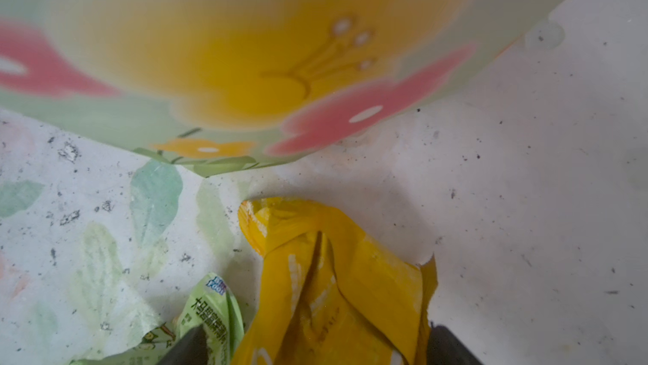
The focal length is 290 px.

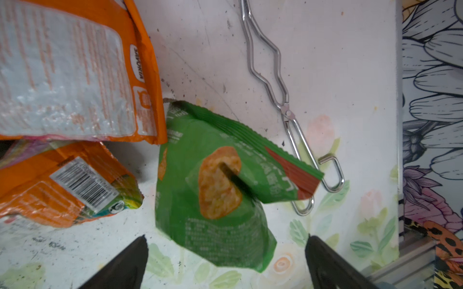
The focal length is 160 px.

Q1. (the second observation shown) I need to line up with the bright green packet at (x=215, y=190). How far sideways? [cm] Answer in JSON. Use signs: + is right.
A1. {"right_cm": -0.4}

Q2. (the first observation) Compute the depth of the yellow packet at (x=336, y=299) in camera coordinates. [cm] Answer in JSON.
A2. {"estimate_cm": 11.4}

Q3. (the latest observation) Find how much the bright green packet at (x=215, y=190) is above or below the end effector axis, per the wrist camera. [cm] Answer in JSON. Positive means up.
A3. {"up_cm": 3.9}

